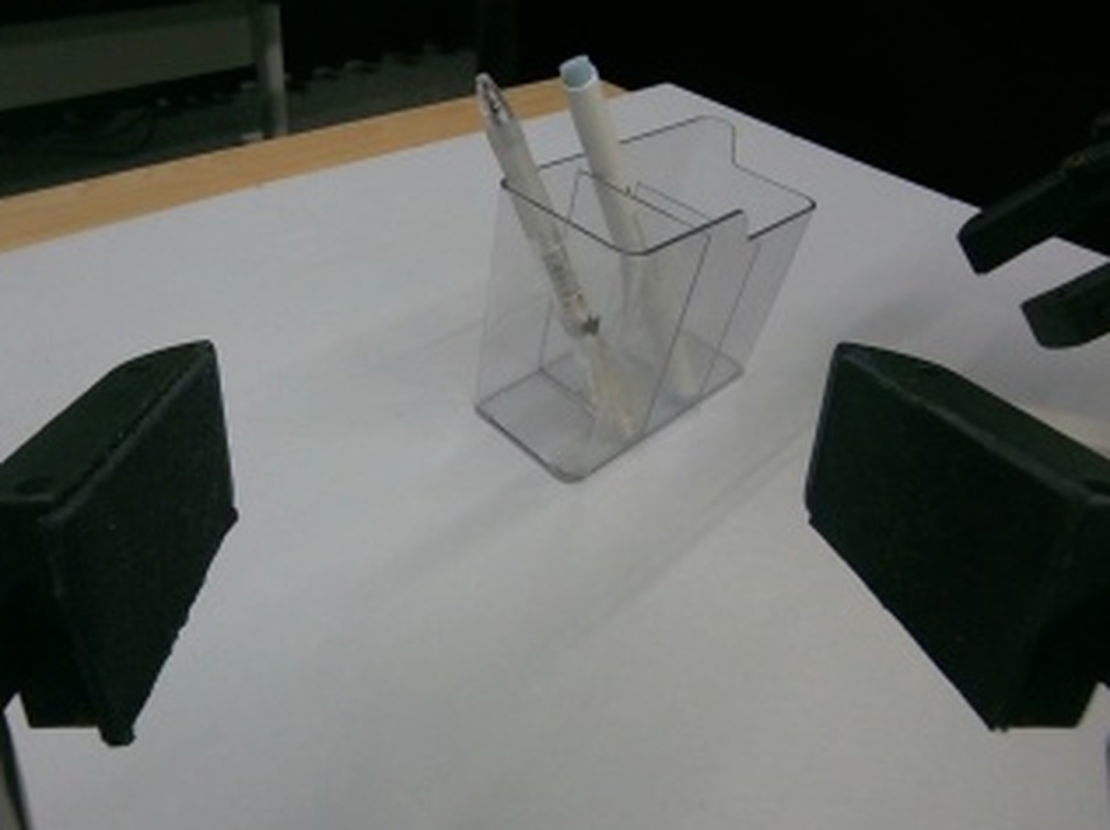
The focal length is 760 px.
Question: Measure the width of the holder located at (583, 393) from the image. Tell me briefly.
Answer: Approximately 0.15 m.

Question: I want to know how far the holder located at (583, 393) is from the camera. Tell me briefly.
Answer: Maybe 0.28 m.

